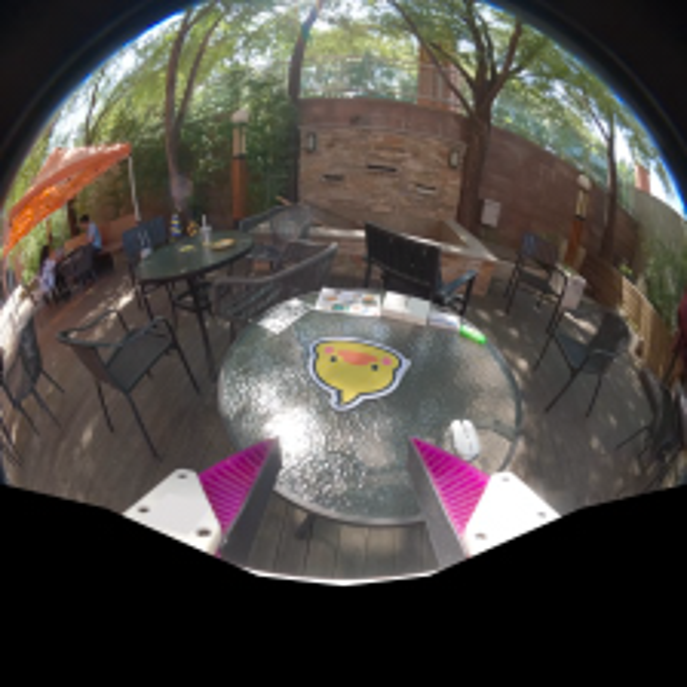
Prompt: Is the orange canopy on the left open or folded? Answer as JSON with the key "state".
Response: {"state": "open"}

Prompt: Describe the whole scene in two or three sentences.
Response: A shaded patio with a plank floor holds dark metal chairs and round tables, with trees and a stone-faced wall behind. On the nearest table are a yellow cartoon-face mat, a white computer mouse and some papers or booklets along the far edge. People sit beneath an orange canopy on the left, and a gripper with magenta ridged pads is in the foreground.

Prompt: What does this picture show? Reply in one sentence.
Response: It shows an outdoor patio seen through a fisheye lens, with a gripper's two jaws reaching toward a round glass-topped table.

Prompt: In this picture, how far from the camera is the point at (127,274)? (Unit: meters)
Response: ~2.90 meters

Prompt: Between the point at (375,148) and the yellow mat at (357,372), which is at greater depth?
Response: the point at (375,148)

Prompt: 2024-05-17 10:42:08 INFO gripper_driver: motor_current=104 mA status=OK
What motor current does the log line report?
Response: The log line reports a motor current of 104 mA.

